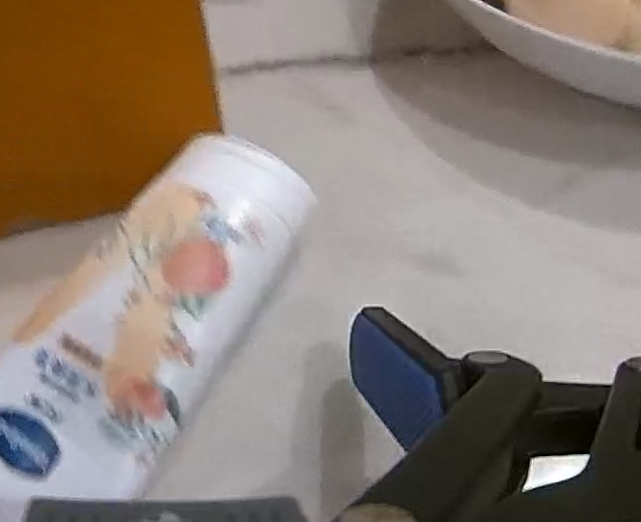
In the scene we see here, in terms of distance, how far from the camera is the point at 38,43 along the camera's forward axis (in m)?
0.164

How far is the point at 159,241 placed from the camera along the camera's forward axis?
0.566 feet

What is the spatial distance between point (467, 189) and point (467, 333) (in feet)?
0.173

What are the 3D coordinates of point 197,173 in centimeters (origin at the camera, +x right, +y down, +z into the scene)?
(-3.1, -2.2, 18.1)

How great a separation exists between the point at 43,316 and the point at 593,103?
0.191 m

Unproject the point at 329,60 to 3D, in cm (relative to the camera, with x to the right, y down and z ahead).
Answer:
(0.4, -7.4, 26.4)

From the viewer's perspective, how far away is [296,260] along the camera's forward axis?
0.201 m

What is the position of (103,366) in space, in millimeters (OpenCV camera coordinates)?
(-48, 25, 159)

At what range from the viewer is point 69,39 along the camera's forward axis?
0.546ft

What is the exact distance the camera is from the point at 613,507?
0.065m

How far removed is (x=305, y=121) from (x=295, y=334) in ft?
0.284

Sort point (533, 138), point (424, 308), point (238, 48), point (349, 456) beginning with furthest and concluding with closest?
1. point (238, 48)
2. point (533, 138)
3. point (424, 308)
4. point (349, 456)

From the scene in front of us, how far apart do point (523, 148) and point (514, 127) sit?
0.034 feet

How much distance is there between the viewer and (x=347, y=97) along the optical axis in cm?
24.9

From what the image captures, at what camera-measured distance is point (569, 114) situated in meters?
0.236

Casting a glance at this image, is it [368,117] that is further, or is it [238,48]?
[238,48]

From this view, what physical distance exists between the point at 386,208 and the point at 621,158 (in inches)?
3.21

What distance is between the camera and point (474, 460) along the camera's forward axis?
0.077 meters

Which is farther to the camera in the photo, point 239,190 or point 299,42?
point 299,42

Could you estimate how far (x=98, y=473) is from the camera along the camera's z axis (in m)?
0.152

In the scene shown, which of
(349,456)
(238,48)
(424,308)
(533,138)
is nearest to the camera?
(349,456)

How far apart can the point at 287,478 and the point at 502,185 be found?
110 millimetres

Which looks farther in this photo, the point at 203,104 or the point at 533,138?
the point at 533,138
